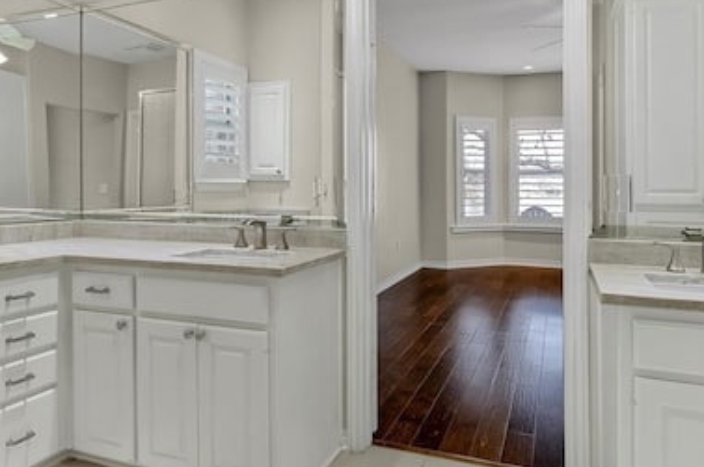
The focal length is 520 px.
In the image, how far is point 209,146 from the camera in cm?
259

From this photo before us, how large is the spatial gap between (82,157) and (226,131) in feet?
2.92

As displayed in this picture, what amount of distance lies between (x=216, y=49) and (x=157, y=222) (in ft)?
3.10

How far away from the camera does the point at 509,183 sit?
23.9 feet

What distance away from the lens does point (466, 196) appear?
7.16 meters

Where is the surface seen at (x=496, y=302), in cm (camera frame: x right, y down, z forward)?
(143, 66, 515)

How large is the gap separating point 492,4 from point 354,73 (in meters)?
2.61

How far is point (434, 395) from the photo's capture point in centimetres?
293

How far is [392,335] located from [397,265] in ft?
7.36

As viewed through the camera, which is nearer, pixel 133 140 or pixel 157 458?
pixel 157 458

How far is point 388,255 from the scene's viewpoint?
234 inches

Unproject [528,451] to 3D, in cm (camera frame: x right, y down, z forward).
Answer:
(77, 94, 233)

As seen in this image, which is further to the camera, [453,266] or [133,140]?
[453,266]

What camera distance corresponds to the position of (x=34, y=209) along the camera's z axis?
8.60 feet

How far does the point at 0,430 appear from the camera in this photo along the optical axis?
1925 millimetres

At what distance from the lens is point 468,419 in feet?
8.65

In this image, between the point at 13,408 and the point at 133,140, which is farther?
the point at 133,140

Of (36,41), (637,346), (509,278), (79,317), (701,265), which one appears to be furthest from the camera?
(509,278)

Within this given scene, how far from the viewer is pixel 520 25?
478cm

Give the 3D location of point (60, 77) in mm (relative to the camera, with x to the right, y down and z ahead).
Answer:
(-1542, -836, 2680)

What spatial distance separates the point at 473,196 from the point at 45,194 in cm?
563

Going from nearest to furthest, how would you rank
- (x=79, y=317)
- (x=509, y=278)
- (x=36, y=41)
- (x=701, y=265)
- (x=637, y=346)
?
1. (x=637, y=346)
2. (x=701, y=265)
3. (x=79, y=317)
4. (x=36, y=41)
5. (x=509, y=278)

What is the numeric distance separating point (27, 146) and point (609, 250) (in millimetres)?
2704
